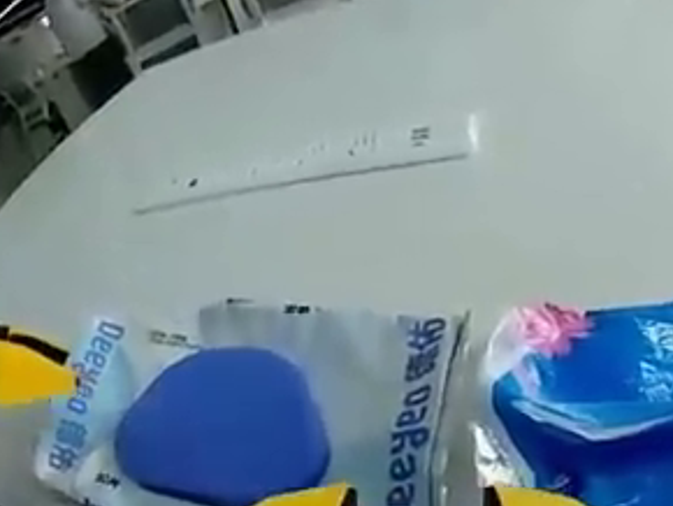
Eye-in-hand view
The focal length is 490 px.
which is deeper the surface at (54, 282) or the surface at (247, 312)
the surface at (54, 282)

What's the distance from my viewpoint to the surface at (425, 421)? Round it. Say it as you would aloud.
fifteen centimetres

which of the surface at (314, 179) and the surface at (623, 212) does the camera see from farther away
the surface at (314, 179)

What's the extra depth of the surface at (38, 80) beyond the surface at (604, 175)? Round it. Say it as you would aloud.
three hundred forty-two centimetres

